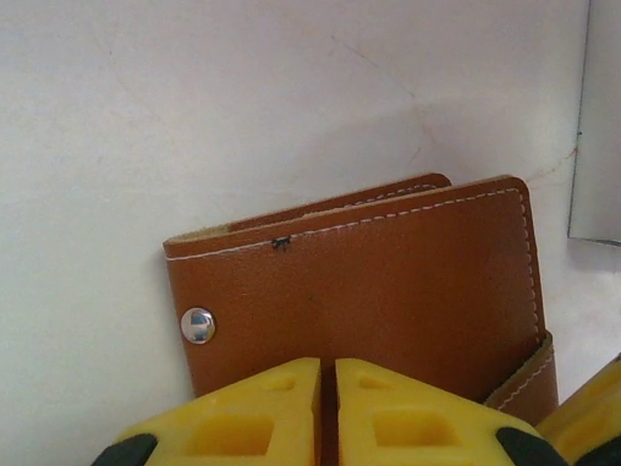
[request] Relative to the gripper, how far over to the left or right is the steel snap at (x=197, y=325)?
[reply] 0.9 in left
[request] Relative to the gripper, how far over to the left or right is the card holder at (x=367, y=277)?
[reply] 0.3 in right
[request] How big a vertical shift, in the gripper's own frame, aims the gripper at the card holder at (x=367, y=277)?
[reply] 0.7 in up
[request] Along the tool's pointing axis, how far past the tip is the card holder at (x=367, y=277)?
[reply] 0.4 in
